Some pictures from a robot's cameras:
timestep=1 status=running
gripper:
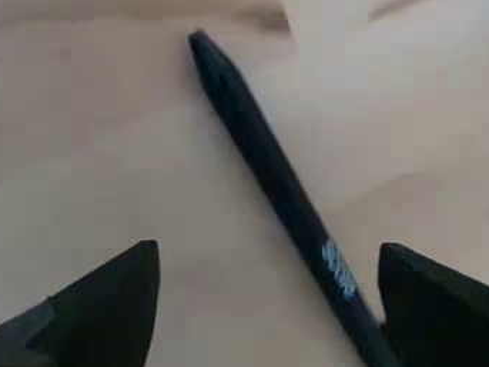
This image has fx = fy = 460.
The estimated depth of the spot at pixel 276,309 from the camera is 13.5 cm.
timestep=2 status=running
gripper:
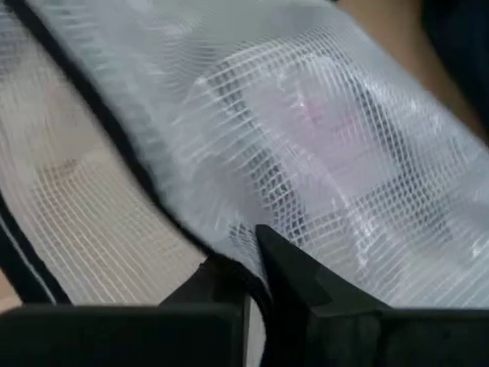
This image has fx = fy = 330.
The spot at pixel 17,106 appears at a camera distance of 20.5 cm.
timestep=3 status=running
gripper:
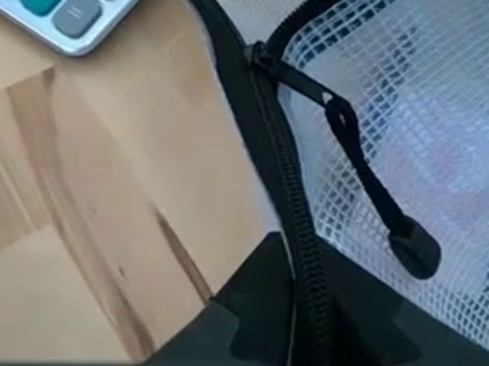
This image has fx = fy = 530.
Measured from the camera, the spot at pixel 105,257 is 23.5 cm away.
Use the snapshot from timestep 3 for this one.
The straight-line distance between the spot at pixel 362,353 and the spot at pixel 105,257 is 18.7 cm.
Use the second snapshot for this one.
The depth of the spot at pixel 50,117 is 20.8 cm.
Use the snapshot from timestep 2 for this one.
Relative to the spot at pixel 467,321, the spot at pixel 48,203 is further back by 16.0 cm.
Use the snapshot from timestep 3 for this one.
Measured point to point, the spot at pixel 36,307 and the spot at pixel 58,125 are 8.6 cm apart.
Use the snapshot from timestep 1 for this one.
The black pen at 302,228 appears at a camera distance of 12.8 cm.
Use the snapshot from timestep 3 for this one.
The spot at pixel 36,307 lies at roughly 22.3 cm from the camera.
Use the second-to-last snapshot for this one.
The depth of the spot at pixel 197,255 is 19.8 cm.
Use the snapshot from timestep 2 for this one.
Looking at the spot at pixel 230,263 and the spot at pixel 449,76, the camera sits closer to the spot at pixel 230,263.
